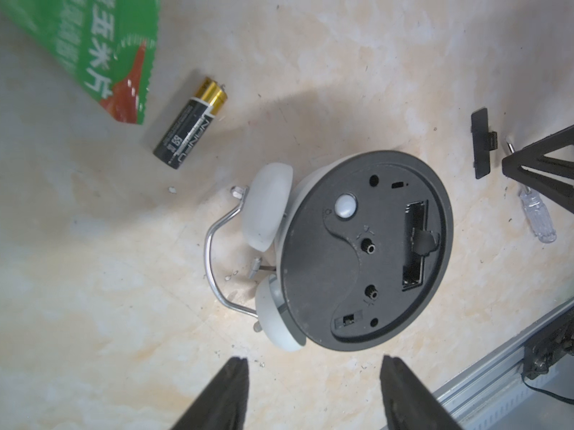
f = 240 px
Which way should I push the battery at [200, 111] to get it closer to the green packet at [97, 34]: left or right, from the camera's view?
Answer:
left
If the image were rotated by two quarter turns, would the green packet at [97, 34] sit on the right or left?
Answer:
right
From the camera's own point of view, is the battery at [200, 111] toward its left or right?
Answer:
left
